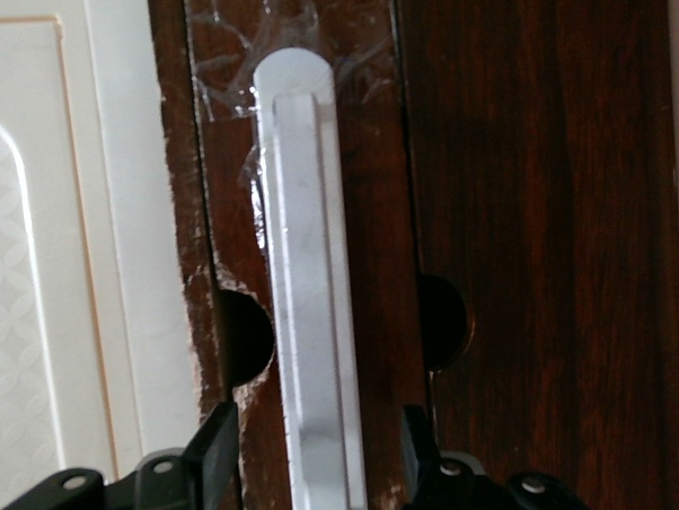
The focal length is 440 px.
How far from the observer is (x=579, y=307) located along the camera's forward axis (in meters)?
0.183

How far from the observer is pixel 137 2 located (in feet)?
0.598

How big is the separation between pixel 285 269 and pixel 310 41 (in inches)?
3.51

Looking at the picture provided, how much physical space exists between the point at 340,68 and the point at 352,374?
11.9 cm

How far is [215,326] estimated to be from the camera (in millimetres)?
180

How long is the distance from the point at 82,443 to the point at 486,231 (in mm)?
199

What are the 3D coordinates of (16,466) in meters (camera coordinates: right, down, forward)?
(-0.143, 0.094, 0.194)

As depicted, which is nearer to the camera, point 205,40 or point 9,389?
point 205,40

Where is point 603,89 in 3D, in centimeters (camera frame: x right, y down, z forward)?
(11.0, -6.9, 18.1)

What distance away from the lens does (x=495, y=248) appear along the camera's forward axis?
180mm

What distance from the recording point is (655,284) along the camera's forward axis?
0.604ft

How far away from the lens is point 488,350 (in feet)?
0.598

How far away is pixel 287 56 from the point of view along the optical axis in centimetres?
16.3

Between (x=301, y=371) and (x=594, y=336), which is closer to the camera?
(x=301, y=371)

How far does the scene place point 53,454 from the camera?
0.637 ft

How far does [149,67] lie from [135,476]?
15.7cm

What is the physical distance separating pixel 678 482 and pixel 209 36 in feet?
0.893

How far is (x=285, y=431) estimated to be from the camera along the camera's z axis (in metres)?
0.180

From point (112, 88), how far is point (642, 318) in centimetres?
24.6

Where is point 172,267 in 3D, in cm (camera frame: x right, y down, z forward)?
(-7.3, 0.6, 19.1)
